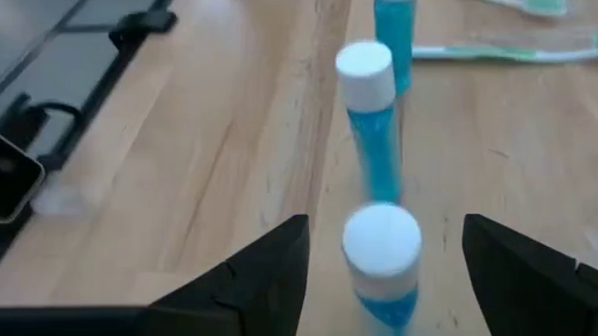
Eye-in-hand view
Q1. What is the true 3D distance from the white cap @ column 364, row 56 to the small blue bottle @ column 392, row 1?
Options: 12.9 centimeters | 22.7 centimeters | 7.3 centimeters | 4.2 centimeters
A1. 7.3 centimeters

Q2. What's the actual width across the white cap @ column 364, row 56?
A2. 2.1 centimeters

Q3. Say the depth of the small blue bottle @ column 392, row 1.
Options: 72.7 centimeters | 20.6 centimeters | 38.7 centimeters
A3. 20.6 centimeters

